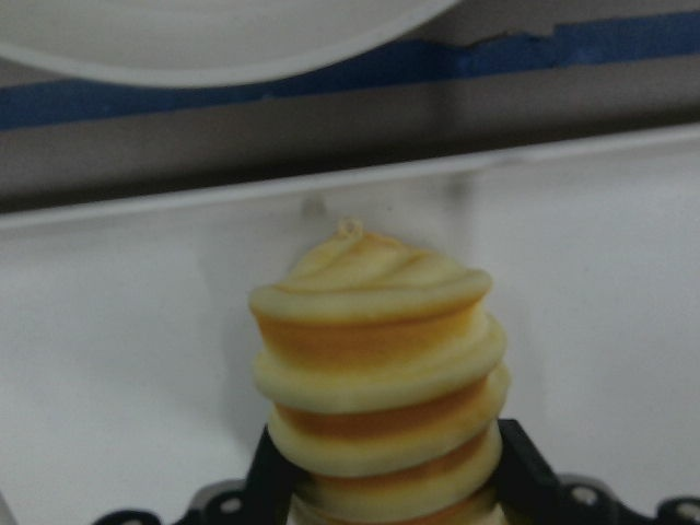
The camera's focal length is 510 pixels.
What is the distance between the camera and the spot at pixel (671,394)? Roughly is fine.
Answer: about 16 cm
From where this photo was taken, how far away is the spot at pixel (96,72)? Roughly is fine.
Answer: about 9 cm
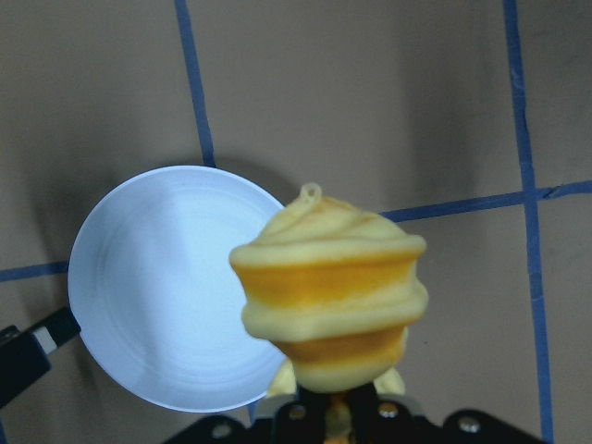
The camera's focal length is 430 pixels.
What is the distance between the camera and the spot at pixel (431,306)? Roughly is fine.
Answer: about 35 cm
From where this photo was taken, how far away is the spot at pixel (337,134)? Roughly is fine.
Answer: about 33 cm
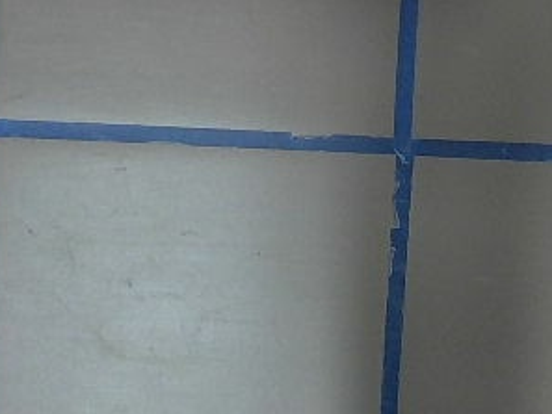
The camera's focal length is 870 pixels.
What is the distance between the camera and the spot at pixel (34,225)? Roughly is fine.
Answer: about 49 cm
From where this photo was taken, how far away is the spot at pixel (381,387)? Roughly is fine.
Answer: about 50 cm
